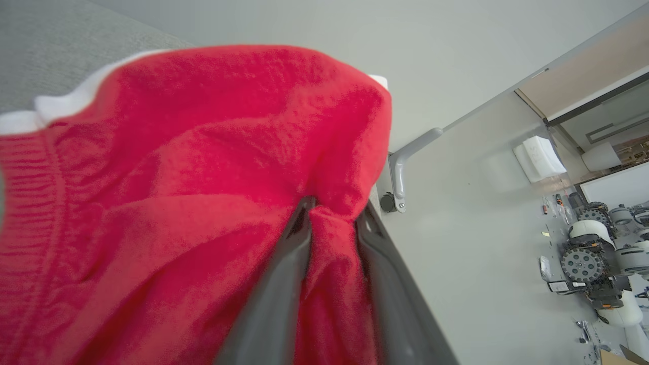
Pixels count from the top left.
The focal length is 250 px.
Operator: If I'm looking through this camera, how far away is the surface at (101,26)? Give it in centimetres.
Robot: 16.4 cm
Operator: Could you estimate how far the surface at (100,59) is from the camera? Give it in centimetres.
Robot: 15.2 cm
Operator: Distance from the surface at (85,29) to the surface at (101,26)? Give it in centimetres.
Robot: 1.2 cm
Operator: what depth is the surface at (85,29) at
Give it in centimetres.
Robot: 15.5 cm
